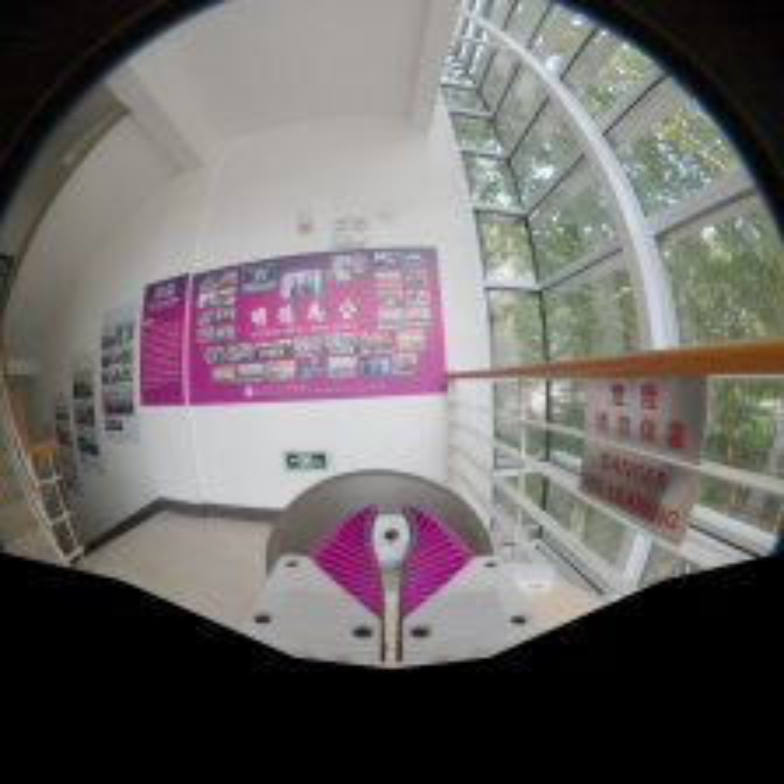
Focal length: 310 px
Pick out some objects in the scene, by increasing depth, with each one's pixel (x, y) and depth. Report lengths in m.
1. gray round bin: [313, 512], 1.074 m
2. purple poster board: [162, 334], 2.235 m
3. purple poster board: [327, 323], 2.308 m
4. green exit sign: [295, 460], 2.358 m

